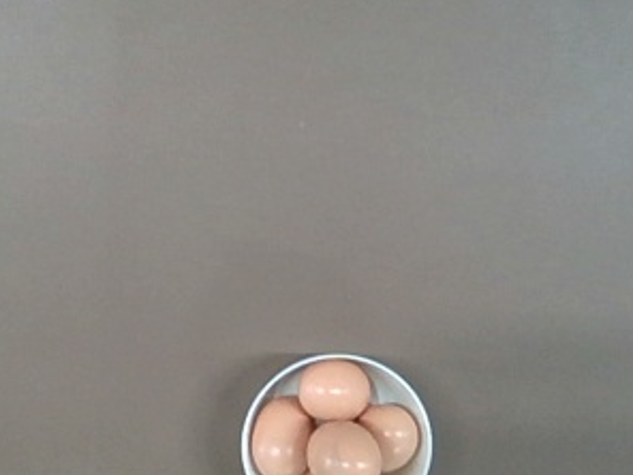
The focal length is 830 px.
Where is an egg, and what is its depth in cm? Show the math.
Position in the image: (279, 435)
Opposite edges: (251, 435), (306, 443)
Size in the image = sqrt((306 - 251)^2 + (443 - 435)^2) = 56 px
Real size ≈ 3.4 cm
Depth = focal length * real size / size in the image = 830 * 3.4 / 56 = 50.4 cm
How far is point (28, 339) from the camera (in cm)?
56.0
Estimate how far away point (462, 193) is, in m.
0.54
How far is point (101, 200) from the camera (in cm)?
54.9
